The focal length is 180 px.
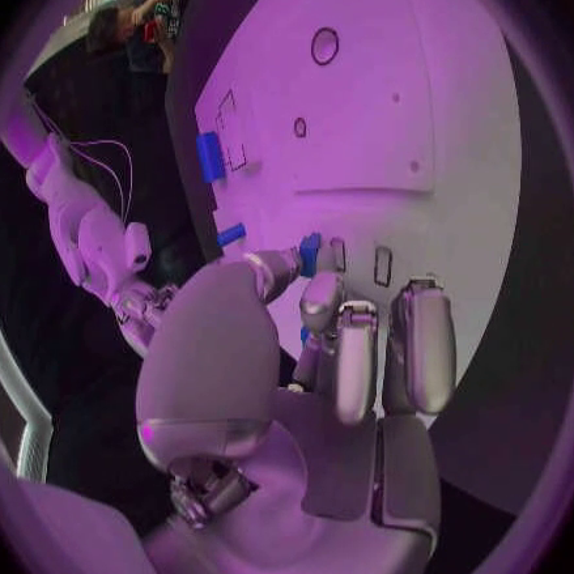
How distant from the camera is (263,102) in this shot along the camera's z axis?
127 mm

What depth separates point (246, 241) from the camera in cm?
24.1

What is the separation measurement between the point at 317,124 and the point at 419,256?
0.314ft

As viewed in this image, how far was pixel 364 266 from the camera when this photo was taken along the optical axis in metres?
0.122

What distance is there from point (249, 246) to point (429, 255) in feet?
0.685

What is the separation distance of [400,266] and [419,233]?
0.071 feet

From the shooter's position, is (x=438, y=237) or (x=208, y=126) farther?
(x=208, y=126)

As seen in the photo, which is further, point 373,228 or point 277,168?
point 277,168

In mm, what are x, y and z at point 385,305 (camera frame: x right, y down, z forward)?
(72, 11, 119)

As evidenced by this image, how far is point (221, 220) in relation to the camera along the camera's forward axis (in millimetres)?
278

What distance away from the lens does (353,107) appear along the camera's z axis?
8.1 centimetres

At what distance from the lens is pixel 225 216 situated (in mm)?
263

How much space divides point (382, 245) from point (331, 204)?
0.043 m

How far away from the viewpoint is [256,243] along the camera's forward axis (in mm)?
223

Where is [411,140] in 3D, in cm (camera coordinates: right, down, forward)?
(6.5, -6.1, 6.8)

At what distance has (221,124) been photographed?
18.2cm

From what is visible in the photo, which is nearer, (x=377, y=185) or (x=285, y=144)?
(x=377, y=185)
